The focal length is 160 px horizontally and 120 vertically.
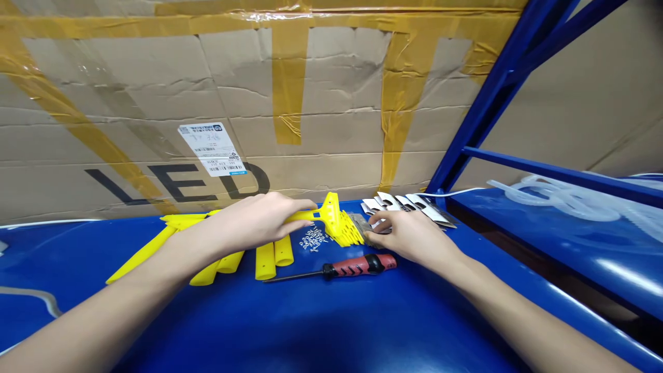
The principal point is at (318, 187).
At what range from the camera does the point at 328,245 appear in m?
0.299

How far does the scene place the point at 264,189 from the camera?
38.0cm

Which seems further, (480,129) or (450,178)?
(450,178)

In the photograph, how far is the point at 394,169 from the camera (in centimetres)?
38.5

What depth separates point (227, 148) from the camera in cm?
30.1

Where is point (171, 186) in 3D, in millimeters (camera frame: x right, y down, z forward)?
(-322, -2, 357)

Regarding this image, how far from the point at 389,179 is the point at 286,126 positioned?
0.286 meters

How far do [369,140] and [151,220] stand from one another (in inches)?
20.85

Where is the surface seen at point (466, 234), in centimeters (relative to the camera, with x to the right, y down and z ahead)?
(29.0, 12.2, 31.9)

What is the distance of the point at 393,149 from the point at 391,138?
3.7 centimetres

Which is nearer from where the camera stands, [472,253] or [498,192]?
[472,253]

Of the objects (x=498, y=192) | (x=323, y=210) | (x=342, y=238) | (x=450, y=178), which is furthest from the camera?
(x=498, y=192)

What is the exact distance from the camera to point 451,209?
432 millimetres

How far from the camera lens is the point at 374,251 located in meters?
0.288

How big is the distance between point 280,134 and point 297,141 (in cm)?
3.4

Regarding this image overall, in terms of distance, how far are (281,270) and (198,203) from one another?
11.83 inches

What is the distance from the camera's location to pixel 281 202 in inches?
7.52

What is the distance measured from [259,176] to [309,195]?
0.128 m

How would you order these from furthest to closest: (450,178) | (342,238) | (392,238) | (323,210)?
(450,178) → (342,238) → (323,210) → (392,238)

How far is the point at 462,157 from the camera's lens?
35.3cm

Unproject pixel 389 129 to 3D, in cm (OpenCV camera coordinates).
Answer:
(13.7, -14.6, 31.3)

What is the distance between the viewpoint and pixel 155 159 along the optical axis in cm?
30.9
